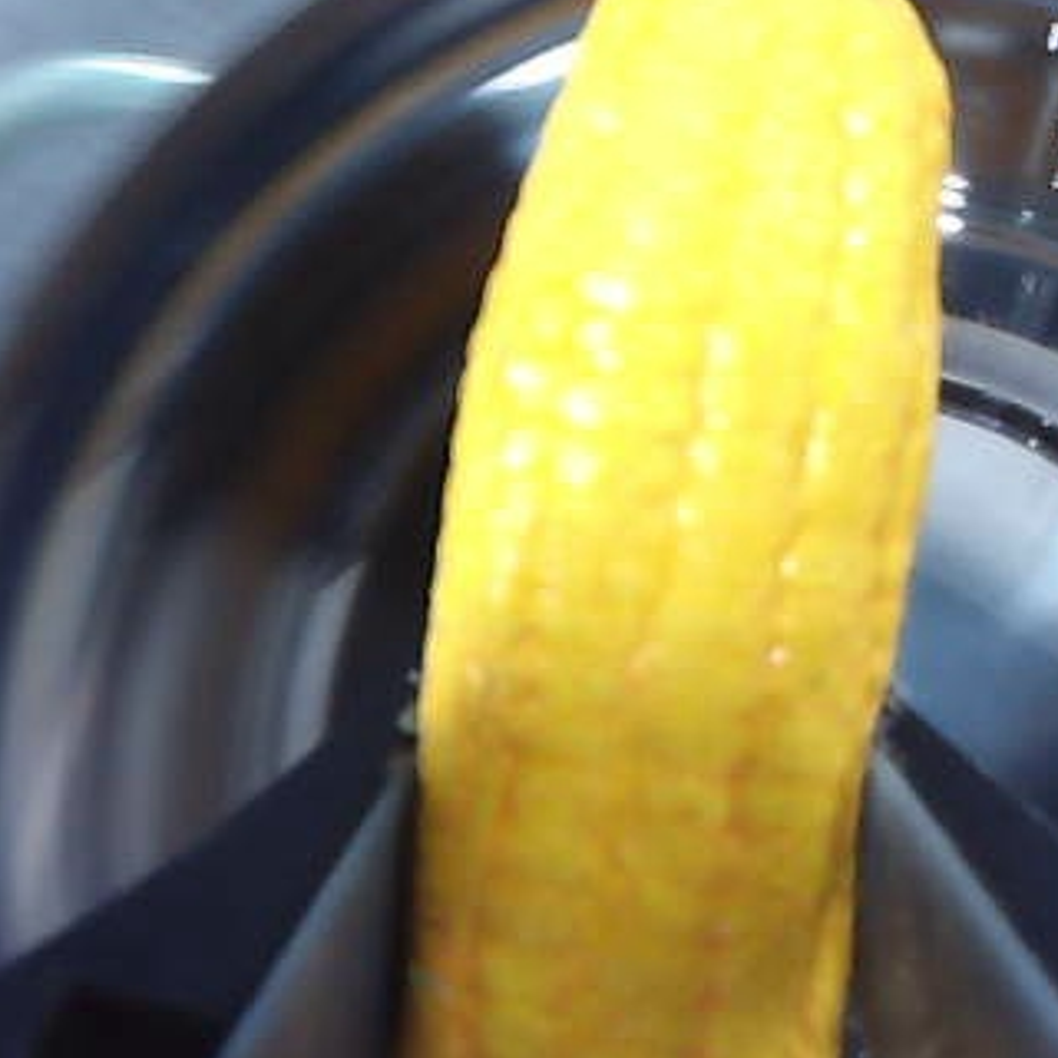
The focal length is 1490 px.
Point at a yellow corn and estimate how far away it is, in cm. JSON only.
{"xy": [695, 421], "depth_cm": 10.1}
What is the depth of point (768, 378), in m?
0.102
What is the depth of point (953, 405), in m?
0.280
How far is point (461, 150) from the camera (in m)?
0.219
